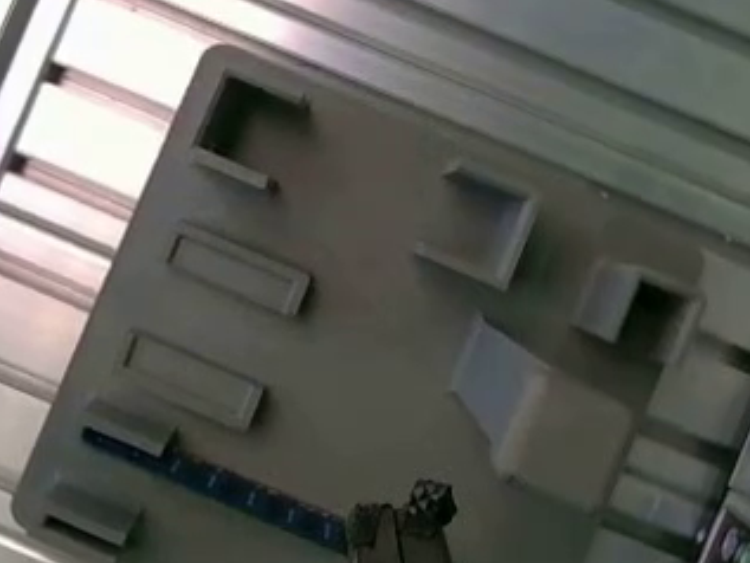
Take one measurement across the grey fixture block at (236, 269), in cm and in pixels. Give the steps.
Physical size ≈ 5.6 cm
Edges: (171, 242), (304, 298)
Apparent size = sqrt((304 - 171)^2 + (298 - 242)^2) = 144 px
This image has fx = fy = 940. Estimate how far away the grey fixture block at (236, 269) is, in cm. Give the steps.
Distance from the camera = focal length * physical size / apparent size = 940 * 5.6 / 144 = 36.6 cm
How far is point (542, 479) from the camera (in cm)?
23.1
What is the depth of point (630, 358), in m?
0.370
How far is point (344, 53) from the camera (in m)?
0.381
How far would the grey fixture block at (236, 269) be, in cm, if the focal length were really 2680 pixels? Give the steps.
Distance from the camera = focal length * physical size / apparent size = 2680 * 5.6 / 144 = 104.2 cm
